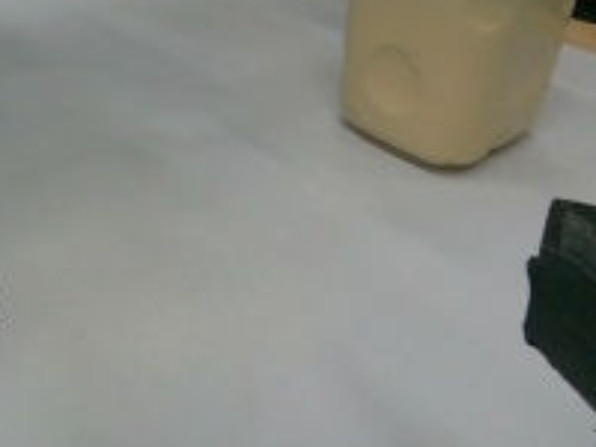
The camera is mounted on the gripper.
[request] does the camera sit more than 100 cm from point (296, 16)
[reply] no
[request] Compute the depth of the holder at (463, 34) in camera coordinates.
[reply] roughly 27.8 cm
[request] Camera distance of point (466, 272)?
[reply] roughly 27.4 cm
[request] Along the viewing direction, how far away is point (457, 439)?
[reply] roughly 21.4 cm
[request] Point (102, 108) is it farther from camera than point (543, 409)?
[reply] yes
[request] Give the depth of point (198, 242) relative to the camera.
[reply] roughly 27.7 cm
